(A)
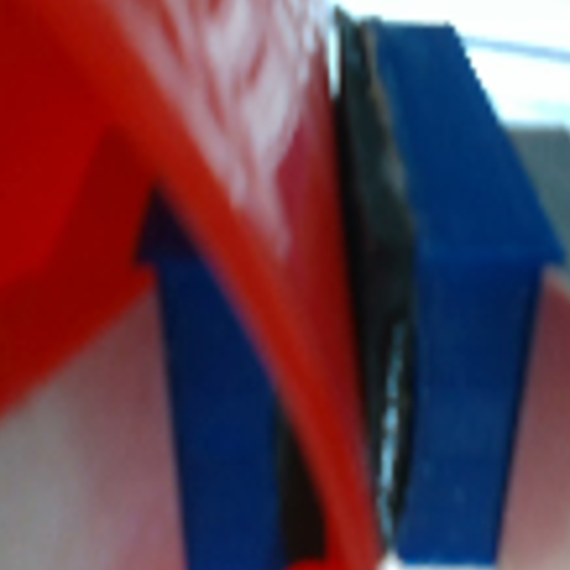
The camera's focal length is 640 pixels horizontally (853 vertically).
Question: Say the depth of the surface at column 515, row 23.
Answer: Roughly 269mm from the viewpoint.

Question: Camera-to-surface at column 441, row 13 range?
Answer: Its depth is about 266mm.

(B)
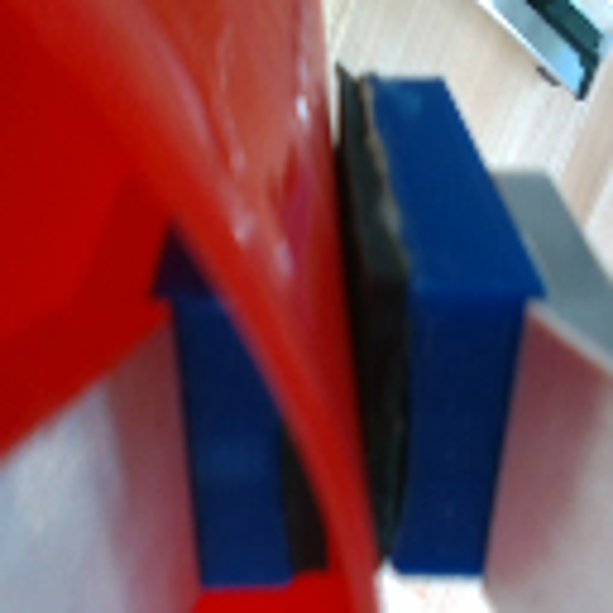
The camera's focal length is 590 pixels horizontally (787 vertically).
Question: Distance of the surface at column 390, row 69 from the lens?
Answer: Looks like 387mm.

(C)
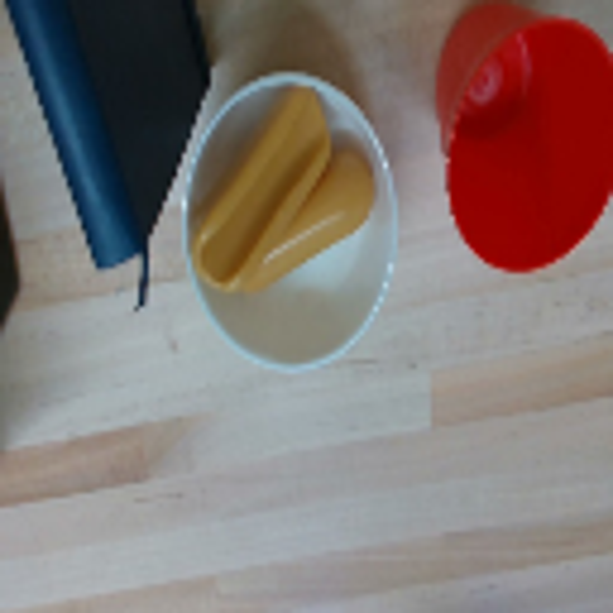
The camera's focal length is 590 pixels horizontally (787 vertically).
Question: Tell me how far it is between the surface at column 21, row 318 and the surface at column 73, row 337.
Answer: The distance is about 31mm.

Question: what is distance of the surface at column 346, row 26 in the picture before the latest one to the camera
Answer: 378mm or so.

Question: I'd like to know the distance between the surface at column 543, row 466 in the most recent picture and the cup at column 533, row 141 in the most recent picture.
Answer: About 182mm.

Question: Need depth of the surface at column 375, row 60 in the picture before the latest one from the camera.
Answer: About 385mm.

